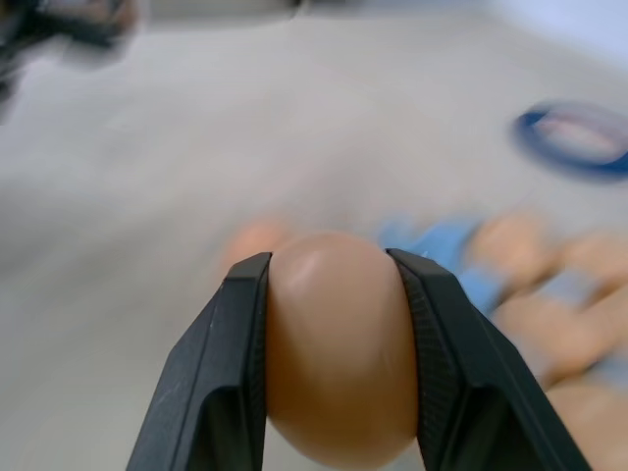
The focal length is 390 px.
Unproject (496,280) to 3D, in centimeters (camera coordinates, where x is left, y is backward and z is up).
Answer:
(-9.8, -20.1, -2.4)

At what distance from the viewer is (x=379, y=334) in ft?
0.239

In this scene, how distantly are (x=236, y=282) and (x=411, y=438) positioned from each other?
0.149 feet

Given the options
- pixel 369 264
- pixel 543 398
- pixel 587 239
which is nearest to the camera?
pixel 543 398

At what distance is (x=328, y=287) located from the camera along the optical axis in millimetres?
77

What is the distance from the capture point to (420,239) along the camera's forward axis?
234mm

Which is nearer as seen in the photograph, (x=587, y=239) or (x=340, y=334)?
(x=340, y=334)

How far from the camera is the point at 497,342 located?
6.3 centimetres

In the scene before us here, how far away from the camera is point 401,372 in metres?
0.072

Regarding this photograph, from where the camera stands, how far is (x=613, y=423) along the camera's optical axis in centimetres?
13.0

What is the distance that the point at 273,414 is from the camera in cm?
7.6

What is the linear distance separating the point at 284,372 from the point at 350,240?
3.3cm

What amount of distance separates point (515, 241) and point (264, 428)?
192mm

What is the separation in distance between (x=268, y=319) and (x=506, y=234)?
187mm

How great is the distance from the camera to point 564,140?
1.241 feet

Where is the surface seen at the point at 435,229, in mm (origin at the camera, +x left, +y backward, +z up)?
(-77, -236, 4)

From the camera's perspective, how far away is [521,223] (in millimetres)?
220

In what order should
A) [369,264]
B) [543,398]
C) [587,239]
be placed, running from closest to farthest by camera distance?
[543,398]
[369,264]
[587,239]

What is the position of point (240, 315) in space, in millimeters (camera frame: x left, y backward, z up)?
(12, -67, -14)

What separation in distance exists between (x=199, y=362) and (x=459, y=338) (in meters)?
0.042

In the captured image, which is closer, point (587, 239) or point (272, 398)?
point (272, 398)

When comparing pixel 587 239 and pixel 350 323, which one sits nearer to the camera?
pixel 350 323
